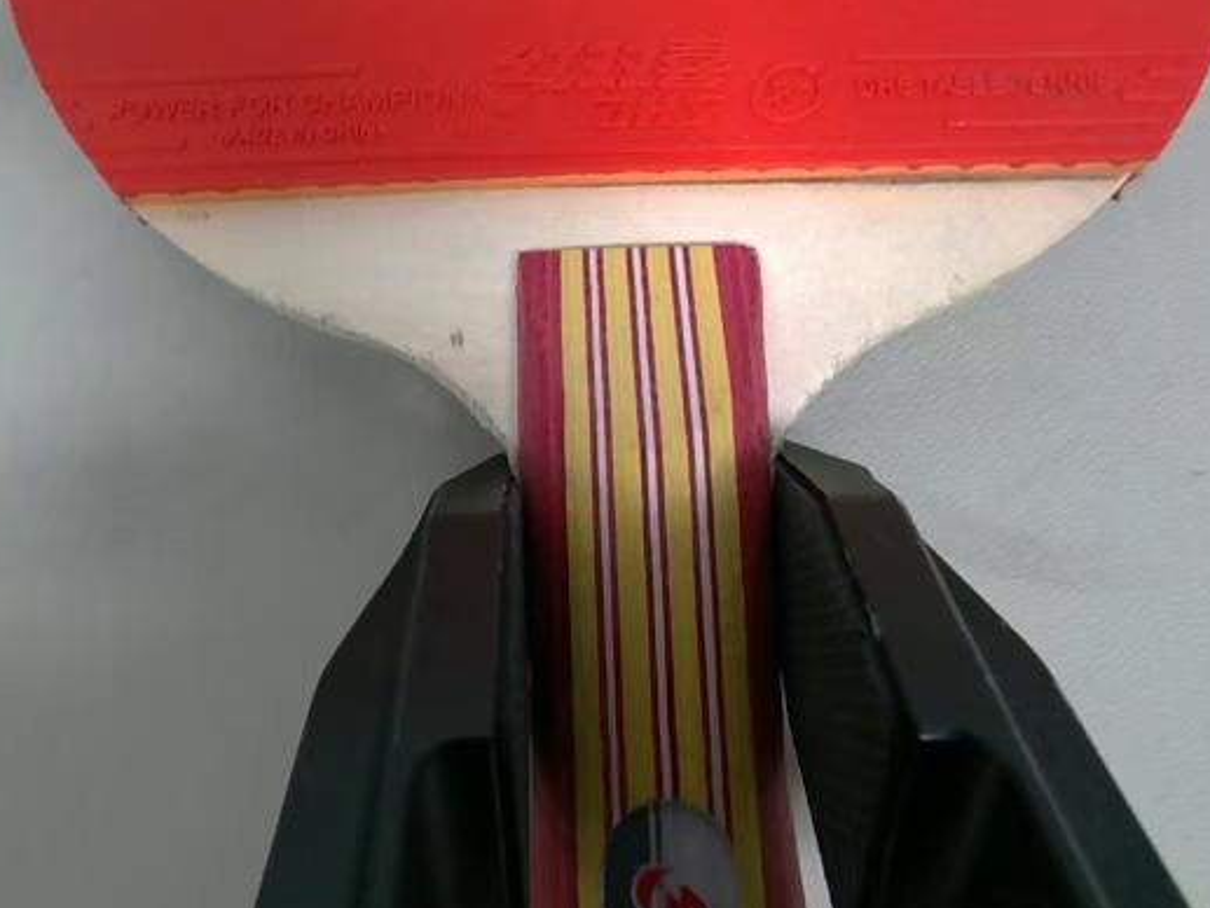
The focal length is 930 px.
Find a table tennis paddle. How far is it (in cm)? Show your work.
Pixel: (377, 69)
Edges: (92, 161), (1150, 161)
Size in pixels = 1150 − 92 = 1058 px
Actual size ≈ 10.8 cm
Depth = focal length × actual size ÷ size in pixels = 930 × 10.8 ÷ 1058 = 9.5 cm
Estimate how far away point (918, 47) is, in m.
0.092
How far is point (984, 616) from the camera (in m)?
0.066
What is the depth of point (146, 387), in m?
0.116
